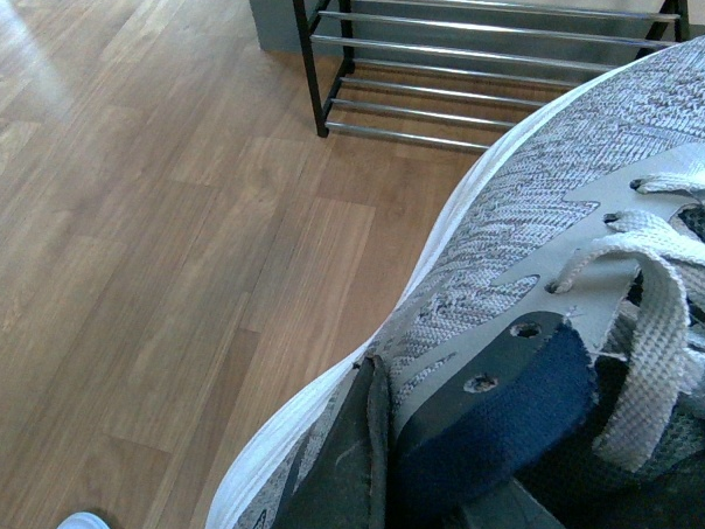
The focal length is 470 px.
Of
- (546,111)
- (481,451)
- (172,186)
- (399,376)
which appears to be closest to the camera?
(481,451)

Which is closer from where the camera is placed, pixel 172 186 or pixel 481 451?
pixel 481 451

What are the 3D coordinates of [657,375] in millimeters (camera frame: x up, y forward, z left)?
(-19, 78, -51)

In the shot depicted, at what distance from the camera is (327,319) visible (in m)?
0.65

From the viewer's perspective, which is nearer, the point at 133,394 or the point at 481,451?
the point at 481,451

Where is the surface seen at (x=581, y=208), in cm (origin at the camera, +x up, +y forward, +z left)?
(1.3, 11.0, -5.4)

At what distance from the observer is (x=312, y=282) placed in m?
0.68

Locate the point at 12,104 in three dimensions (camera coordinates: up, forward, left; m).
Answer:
(0.351, 1.003, 0.746)

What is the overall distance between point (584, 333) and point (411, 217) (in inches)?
25.76

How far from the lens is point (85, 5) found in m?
1.21

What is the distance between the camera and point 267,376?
61.6 cm

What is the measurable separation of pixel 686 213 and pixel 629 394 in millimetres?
45

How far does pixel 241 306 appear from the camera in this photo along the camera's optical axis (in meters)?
0.67

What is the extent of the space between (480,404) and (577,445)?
0.114 ft

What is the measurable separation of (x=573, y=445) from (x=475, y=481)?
3.3cm

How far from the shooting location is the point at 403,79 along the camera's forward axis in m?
0.81

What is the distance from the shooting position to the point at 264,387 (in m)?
0.61

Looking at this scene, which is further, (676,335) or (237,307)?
(237,307)

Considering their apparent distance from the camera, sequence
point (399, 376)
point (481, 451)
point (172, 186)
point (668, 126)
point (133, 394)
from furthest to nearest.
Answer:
point (172, 186), point (133, 394), point (668, 126), point (399, 376), point (481, 451)

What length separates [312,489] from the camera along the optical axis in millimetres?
62

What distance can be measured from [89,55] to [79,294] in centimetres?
67.7

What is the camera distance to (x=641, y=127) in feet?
0.42

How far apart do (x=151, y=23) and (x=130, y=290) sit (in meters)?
0.77
